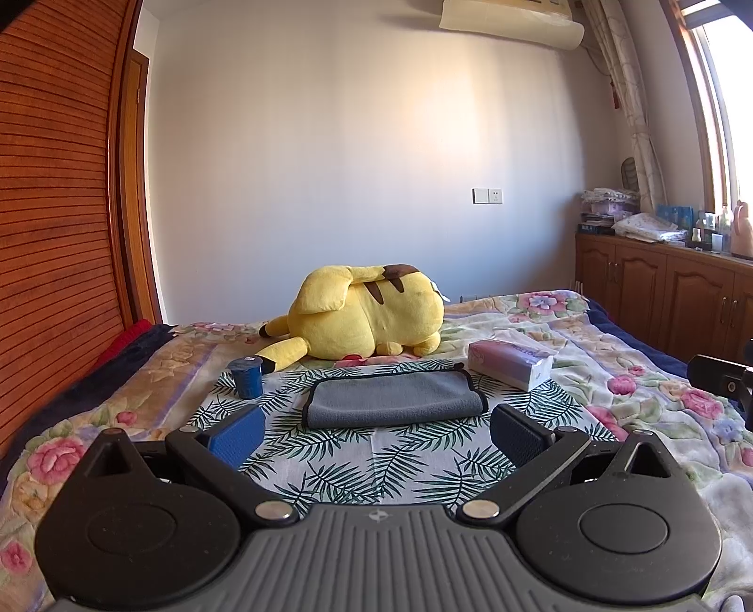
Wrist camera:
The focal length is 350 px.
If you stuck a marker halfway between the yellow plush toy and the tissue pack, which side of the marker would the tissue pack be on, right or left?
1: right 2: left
1
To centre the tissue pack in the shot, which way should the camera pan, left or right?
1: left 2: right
2
